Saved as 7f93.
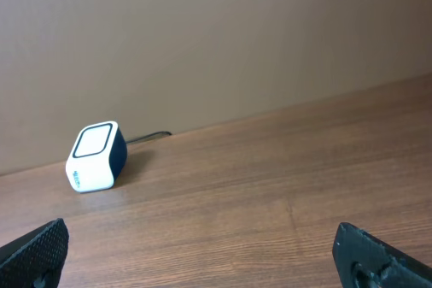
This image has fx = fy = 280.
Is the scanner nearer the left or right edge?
left

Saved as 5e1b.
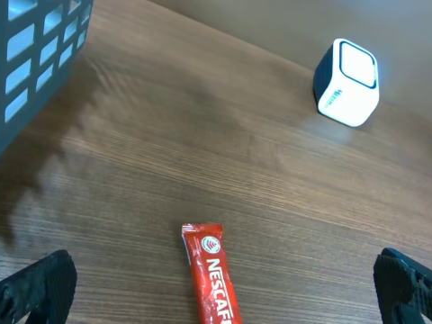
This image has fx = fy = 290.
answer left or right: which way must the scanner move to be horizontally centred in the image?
left

